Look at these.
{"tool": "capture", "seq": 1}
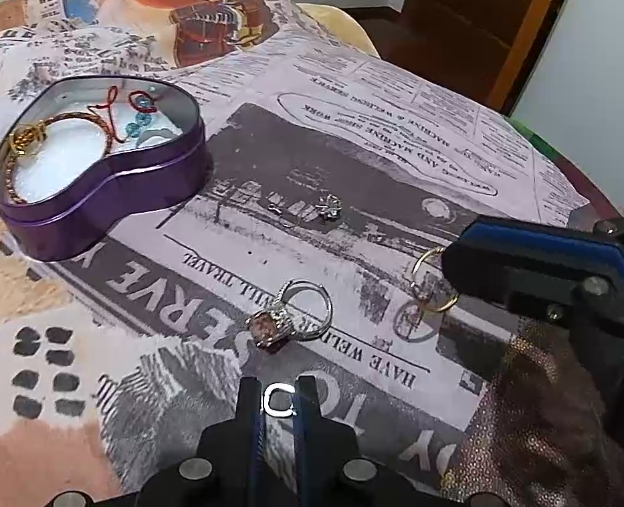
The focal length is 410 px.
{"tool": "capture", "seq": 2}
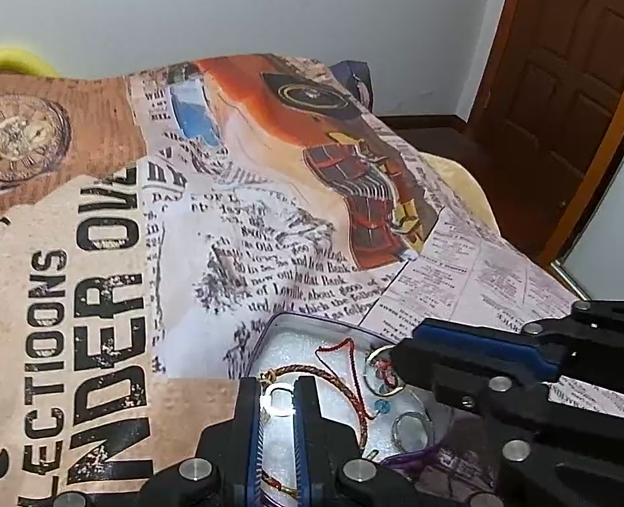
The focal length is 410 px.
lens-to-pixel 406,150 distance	19.3 inches.
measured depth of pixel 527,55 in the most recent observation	62.6 inches.
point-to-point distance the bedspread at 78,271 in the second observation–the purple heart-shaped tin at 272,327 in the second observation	4.8 inches.
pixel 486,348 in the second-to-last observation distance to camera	5.5 inches.
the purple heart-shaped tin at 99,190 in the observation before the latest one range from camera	5.8 inches.
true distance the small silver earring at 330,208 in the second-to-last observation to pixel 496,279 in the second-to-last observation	3.5 inches.
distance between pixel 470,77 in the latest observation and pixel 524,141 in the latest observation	18.1 inches.
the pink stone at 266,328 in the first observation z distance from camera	5.4 inches.
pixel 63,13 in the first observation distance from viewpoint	17.6 inches.
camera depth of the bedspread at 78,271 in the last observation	8.4 inches.
